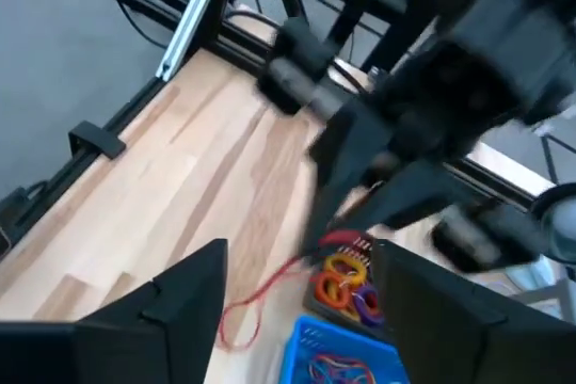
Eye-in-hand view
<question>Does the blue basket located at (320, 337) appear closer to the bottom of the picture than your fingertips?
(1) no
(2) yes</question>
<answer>(2) yes</answer>
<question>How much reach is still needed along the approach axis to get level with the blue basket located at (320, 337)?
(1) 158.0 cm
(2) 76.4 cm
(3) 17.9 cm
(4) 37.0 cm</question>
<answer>(3) 17.9 cm</answer>
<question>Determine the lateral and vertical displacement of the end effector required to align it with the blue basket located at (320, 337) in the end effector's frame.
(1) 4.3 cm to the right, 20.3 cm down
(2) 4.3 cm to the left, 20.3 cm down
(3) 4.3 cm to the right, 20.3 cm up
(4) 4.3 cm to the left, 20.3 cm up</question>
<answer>(1) 4.3 cm to the right, 20.3 cm down</answer>
